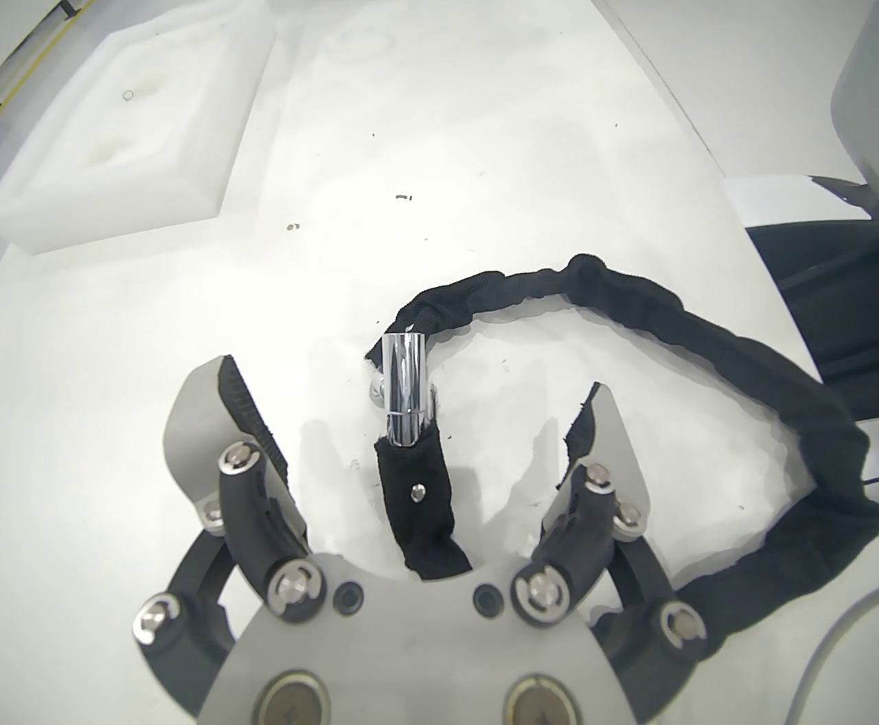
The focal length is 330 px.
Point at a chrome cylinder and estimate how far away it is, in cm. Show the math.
Location: (407, 401)
Edge pixels: (400, 333), (412, 444)
Size in the image = √((412 − 400)² + (444 − 333)²) = 112 px
Real size ≈ 4.5 cm
Depth = focal length × real size / size in the image = 330 × 4.5 / 112 = 13.3 cm
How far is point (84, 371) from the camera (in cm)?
20.7
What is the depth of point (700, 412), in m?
0.155
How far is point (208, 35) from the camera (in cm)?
30.8
